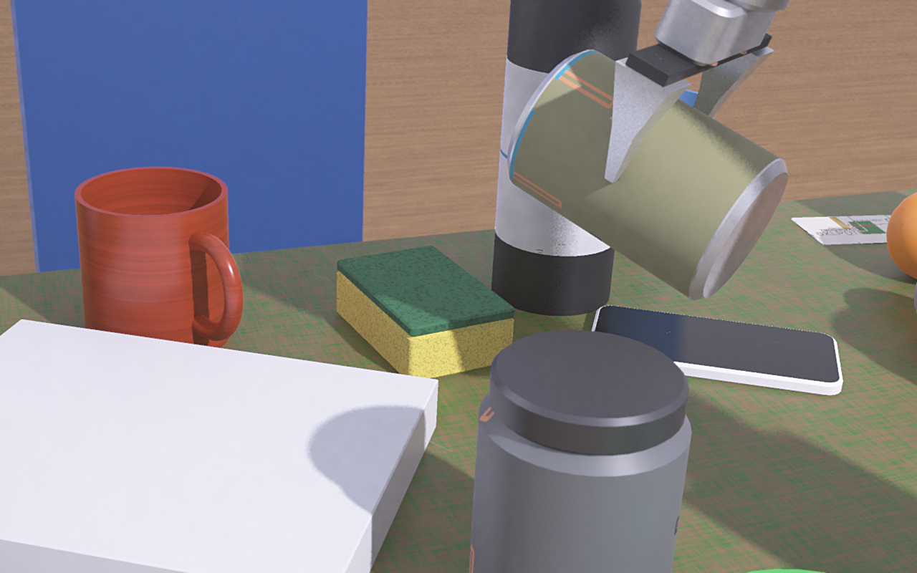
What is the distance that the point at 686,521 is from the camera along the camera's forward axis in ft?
1.861

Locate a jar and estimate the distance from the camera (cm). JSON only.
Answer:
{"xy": [579, 457], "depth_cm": 43.1}

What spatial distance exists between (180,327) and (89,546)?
0.208 metres

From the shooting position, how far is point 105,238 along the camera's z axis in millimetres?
651

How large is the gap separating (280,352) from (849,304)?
0.368 metres

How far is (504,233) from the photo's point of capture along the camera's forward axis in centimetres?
76.1

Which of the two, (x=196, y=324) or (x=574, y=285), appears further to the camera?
(x=574, y=285)

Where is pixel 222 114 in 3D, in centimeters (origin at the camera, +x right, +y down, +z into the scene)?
(-38.1, -27.7, 200.7)

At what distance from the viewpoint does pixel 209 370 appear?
0.617 metres

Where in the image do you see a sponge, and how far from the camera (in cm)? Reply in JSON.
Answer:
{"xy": [423, 311], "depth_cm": 67.7}

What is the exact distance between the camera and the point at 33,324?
2.147ft

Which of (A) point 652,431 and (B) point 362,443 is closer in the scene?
(A) point 652,431

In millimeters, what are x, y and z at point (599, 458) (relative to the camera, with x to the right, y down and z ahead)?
(49, 59, 431)

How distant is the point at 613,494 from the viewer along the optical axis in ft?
1.417

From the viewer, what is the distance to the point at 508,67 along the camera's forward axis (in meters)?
0.730

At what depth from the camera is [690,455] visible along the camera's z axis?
62.0 centimetres

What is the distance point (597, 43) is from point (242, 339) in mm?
262

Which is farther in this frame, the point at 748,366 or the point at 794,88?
the point at 794,88

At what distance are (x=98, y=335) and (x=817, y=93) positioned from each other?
11.354 ft
